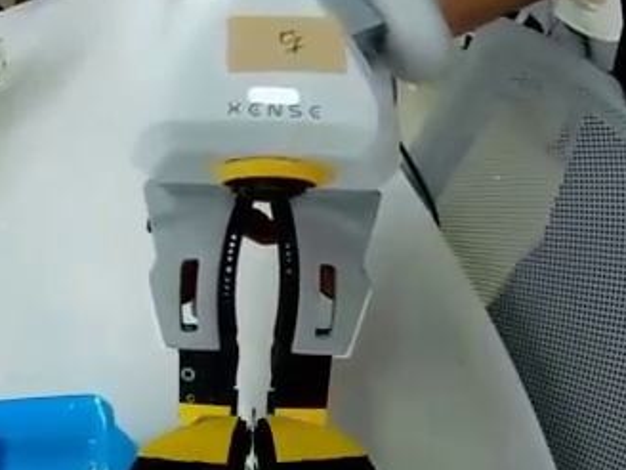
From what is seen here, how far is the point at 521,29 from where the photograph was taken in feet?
0.836

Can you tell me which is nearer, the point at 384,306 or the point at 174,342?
the point at 174,342

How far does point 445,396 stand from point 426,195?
7.28 inches

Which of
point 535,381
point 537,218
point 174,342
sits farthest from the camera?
point 537,218

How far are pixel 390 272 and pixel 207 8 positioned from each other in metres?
0.228

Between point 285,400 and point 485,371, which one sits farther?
point 485,371

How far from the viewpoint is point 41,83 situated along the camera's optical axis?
505 mm

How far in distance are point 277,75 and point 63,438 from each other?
21.6 centimetres

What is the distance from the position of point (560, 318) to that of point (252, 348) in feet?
0.693

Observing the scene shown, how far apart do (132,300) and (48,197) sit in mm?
165

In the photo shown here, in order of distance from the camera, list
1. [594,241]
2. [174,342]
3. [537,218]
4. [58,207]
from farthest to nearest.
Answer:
[58,207]
[537,218]
[594,241]
[174,342]

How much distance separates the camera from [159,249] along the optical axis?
0.140 m

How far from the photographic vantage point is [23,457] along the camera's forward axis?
165 mm

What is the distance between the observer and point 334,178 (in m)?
0.101

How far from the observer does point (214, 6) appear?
0.263ft

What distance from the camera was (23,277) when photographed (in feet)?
0.844

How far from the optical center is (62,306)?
0.244 metres

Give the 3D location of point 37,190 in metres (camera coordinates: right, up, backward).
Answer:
(-0.269, 0.045, -0.328)

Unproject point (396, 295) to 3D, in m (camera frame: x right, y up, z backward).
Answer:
(0.057, -0.040, -0.267)

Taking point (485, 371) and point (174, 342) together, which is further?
point (485, 371)

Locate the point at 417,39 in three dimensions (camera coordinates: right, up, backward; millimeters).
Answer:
(26, 46, -86)

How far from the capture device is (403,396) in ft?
0.718

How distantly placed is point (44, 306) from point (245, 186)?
0.237 meters
